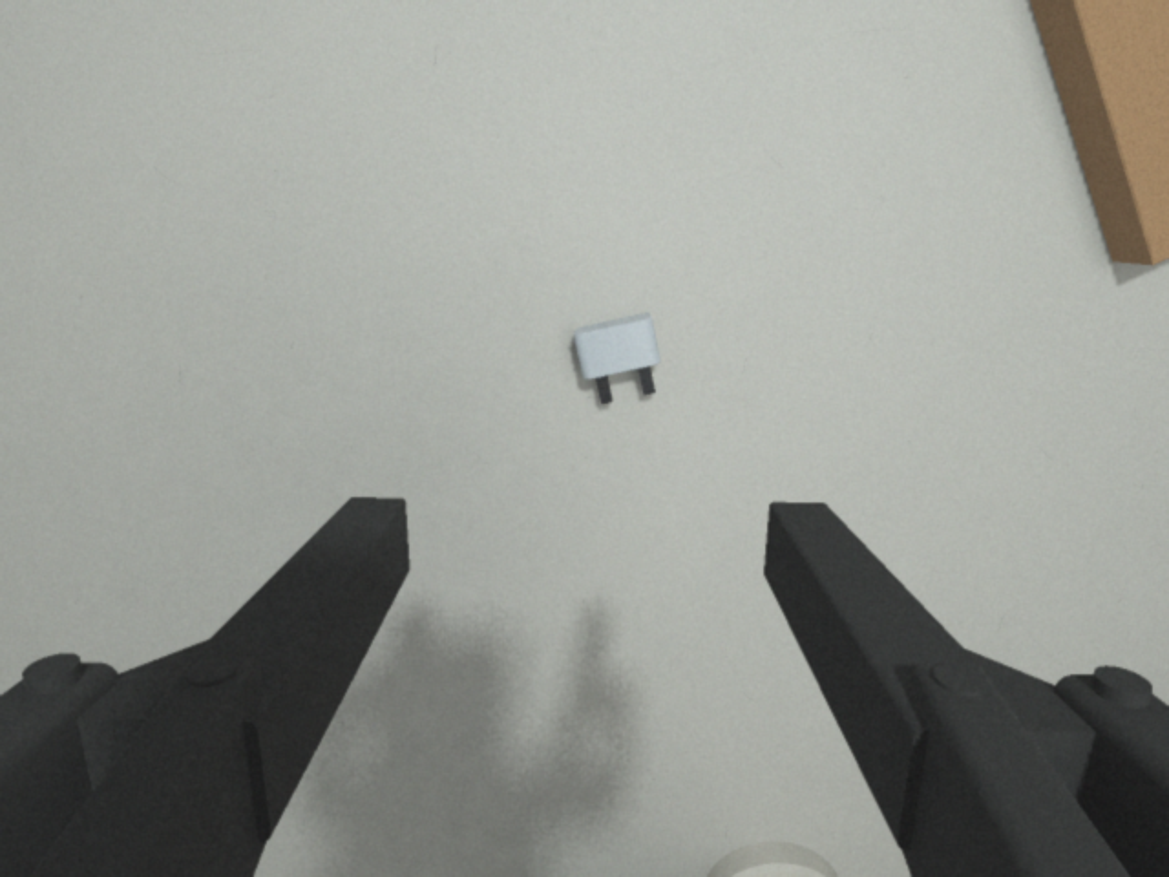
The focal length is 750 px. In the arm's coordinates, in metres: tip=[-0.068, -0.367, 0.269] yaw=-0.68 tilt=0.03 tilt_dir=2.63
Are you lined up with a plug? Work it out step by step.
Plug: pixel (618, 351)
Spot straight below the gripper: (604, 321)
Offset right in the picture ≈ 0.007 m
Offset up in the picture ≈ -0.012 m
Picture right, in the arm's axes = (cos(yaw), sin(yaw)) = (cos(-0.68), sin(-0.68)) = (0.778, -0.629)
Picture up, in the arm's axes = (-sin(yaw), cos(yaw)) = (0.629, 0.778)
Move = offset right × picture right + offset up × picture up = 0.007 × (0.778, -0.629) + (-0.012) × (0.629, 0.778) = (-0.002, -0.014) m
Target = tip + move = (-0.068, -0.367) + (-0.002, -0.014) = (-0.070, -0.381) m
Distance to move = √((-0.002)² + (-0.014)²) = 0.014 m
Lined up (within 0.02 m)? 0.014 < 0.02, so yes
